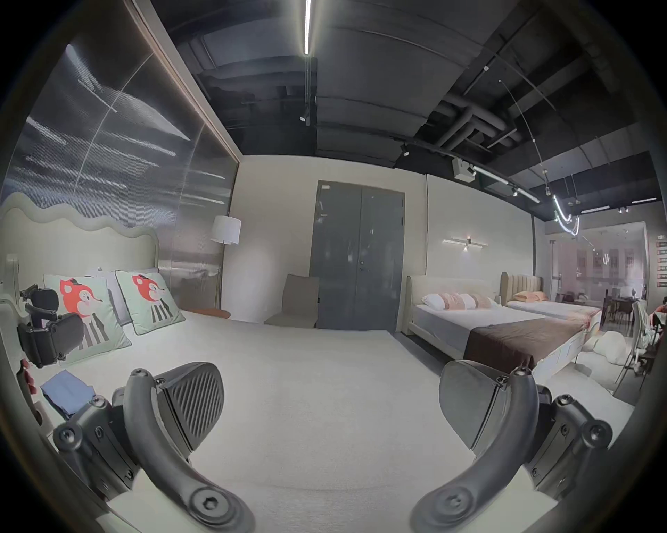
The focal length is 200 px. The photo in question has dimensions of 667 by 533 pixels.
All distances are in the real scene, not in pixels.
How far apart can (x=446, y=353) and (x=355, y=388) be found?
1.66 m

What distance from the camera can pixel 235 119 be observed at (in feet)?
9.17

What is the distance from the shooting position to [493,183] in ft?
9.63

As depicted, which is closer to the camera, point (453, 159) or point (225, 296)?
point (225, 296)

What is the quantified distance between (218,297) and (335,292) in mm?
1799

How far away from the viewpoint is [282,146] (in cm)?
287.0

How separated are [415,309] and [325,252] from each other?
5.224ft

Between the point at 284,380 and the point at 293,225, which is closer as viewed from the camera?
the point at 284,380

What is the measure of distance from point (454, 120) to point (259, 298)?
13.965ft

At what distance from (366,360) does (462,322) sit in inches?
55.45

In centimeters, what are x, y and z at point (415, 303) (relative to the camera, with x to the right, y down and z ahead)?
(123.2, 53.3, 278.5)

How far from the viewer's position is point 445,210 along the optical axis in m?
3.09

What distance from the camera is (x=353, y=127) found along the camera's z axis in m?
2.14

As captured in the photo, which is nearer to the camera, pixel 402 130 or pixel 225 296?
pixel 402 130

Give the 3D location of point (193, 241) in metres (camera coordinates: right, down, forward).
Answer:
(-1.652, -0.308, 1.940)

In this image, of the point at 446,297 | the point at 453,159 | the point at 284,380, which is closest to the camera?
the point at 284,380

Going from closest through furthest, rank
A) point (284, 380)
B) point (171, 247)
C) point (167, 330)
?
point (284, 380), point (167, 330), point (171, 247)

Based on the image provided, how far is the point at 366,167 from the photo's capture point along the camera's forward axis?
118.06 inches

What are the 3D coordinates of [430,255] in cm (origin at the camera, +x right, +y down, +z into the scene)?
(162.8, -21.0, 304.5)

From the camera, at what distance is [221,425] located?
34.9 cm

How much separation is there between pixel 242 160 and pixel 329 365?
3362 millimetres

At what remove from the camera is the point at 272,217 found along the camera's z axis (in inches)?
112.02

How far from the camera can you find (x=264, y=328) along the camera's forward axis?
1.22m
